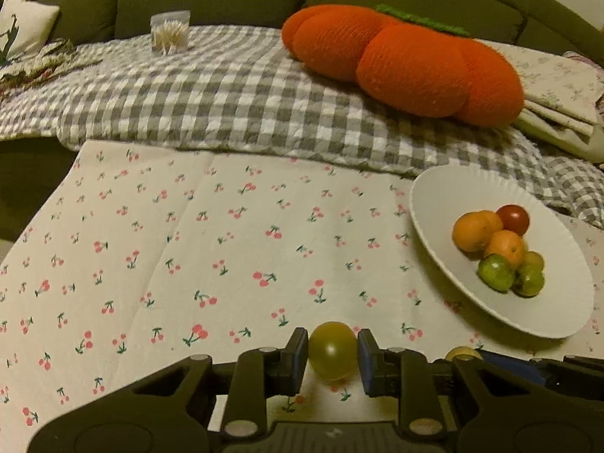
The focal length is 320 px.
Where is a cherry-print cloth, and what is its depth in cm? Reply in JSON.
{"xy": [158, 257], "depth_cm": 22.3}
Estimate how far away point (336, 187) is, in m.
0.308
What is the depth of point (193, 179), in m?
0.288
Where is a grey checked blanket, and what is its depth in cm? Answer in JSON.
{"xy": [237, 93], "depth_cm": 30.9}
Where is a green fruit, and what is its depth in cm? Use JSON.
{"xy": [495, 270], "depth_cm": 23.3}
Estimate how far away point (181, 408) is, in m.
0.063
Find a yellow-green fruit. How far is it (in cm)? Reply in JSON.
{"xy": [333, 346], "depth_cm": 15.1}
